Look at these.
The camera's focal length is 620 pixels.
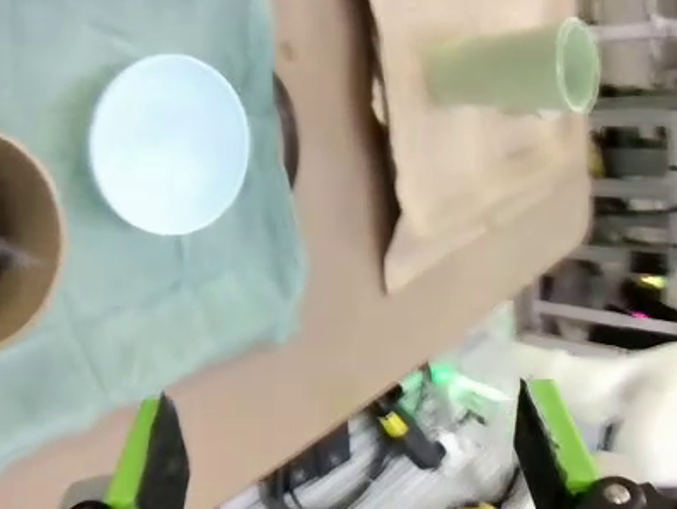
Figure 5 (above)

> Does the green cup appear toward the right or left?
right
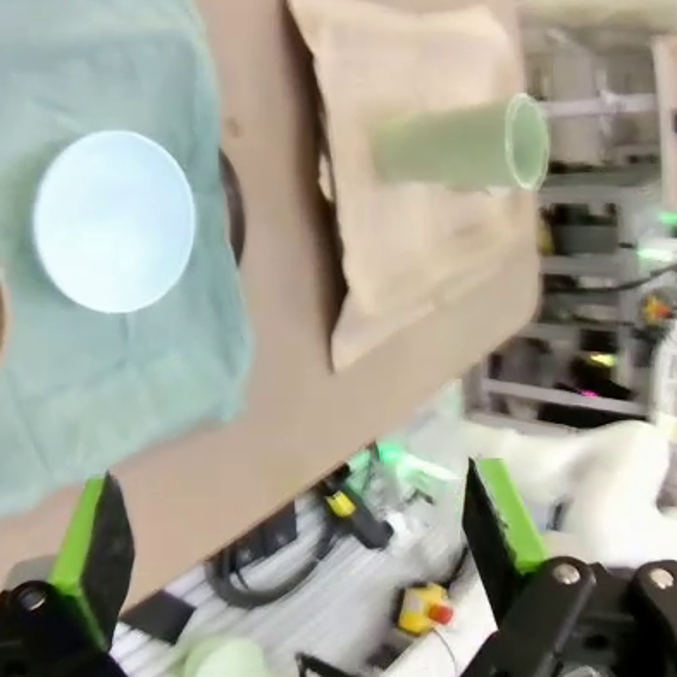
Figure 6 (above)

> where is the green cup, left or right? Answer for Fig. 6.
right
